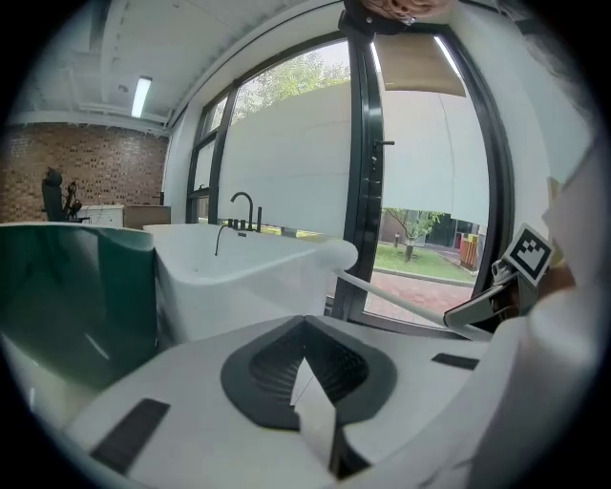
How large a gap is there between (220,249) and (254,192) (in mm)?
714

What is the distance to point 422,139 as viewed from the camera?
2.201 feet

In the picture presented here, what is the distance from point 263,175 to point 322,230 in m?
0.845

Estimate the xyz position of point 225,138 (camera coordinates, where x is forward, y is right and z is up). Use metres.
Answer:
(1.692, -1.182, 1.536)

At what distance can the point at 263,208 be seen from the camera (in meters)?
1.380

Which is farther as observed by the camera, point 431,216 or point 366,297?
point 366,297

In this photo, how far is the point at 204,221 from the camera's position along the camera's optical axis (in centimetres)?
228.0

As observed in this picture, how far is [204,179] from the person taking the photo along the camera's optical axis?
203.7 centimetres

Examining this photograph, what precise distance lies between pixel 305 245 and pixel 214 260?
107.6 cm

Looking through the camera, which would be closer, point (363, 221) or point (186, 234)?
point (363, 221)

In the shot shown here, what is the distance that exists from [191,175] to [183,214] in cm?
78.6

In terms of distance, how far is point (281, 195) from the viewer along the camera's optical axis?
1.264m

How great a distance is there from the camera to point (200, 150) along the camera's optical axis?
84.05 inches

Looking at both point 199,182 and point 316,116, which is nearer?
point 316,116

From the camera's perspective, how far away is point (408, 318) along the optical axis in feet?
2.631

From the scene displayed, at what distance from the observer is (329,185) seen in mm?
1033

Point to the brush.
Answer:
[336, 256]

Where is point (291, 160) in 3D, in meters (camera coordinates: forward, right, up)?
(1.183, -0.129, 0.724)
